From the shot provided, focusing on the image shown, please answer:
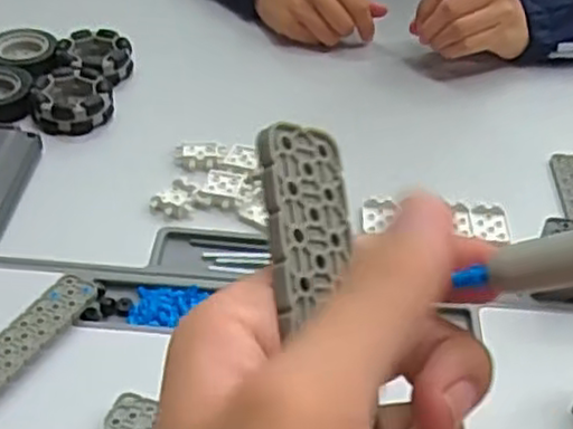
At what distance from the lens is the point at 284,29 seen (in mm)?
707

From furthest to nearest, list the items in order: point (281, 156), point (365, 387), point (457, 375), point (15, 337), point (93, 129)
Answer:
point (93, 129) > point (15, 337) > point (281, 156) > point (457, 375) > point (365, 387)

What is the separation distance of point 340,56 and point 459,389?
0.557 meters

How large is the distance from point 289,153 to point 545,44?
0.555m

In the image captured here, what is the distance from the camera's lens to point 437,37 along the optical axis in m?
0.661

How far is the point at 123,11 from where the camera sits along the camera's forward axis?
720 millimetres

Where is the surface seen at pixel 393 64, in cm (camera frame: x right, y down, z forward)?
(9.6, -13.4, 70.2)

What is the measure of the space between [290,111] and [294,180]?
45.8 centimetres

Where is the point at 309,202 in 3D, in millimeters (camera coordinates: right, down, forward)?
(6, -3, 205)

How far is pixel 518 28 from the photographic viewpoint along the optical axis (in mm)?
668

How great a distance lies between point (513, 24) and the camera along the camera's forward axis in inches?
26.02

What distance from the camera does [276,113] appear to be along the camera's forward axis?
25.59 inches

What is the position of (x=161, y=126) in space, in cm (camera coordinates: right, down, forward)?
(-9.8, -6.9, 62.1)

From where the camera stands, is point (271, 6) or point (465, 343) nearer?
point (465, 343)

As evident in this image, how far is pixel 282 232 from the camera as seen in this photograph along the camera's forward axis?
19.5cm

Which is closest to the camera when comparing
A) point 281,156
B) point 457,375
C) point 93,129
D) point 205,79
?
point 457,375

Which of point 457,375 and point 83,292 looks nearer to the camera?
point 457,375

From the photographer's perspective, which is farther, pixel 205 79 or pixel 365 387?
pixel 205 79

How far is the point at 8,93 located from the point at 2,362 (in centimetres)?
27.0

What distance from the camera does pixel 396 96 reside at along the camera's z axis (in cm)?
67.7

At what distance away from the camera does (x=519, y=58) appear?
69.5 centimetres

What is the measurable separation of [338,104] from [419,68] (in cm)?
8.9

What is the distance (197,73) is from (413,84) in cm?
18.7
